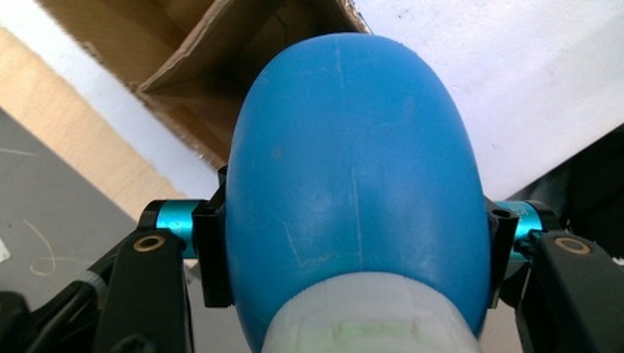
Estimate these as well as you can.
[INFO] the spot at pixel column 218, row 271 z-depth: 84 mm
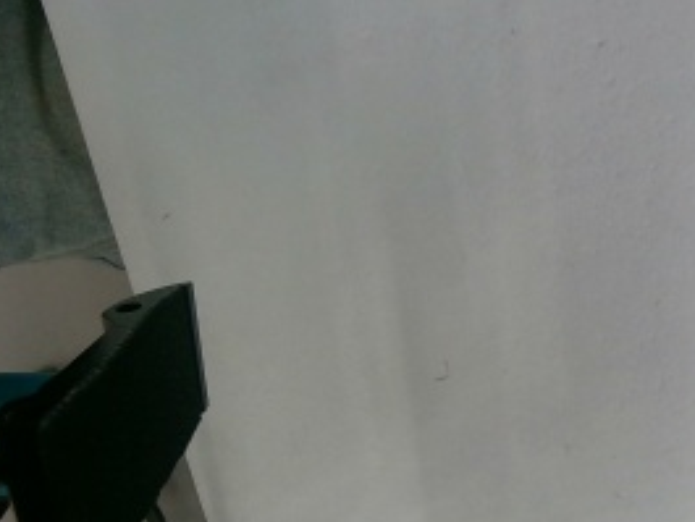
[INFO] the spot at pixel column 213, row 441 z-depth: 214 mm
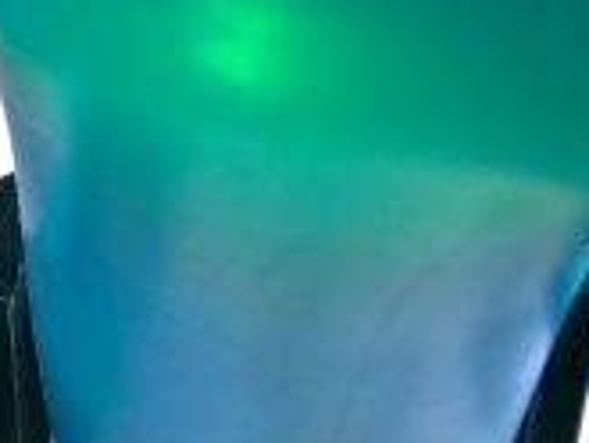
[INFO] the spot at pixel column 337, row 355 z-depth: 63 mm
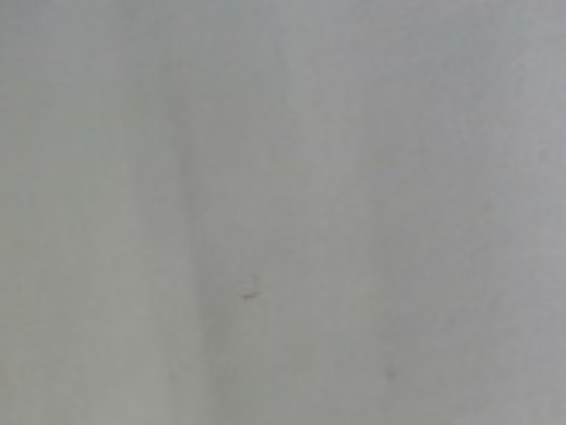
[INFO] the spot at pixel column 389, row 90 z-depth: 228 mm
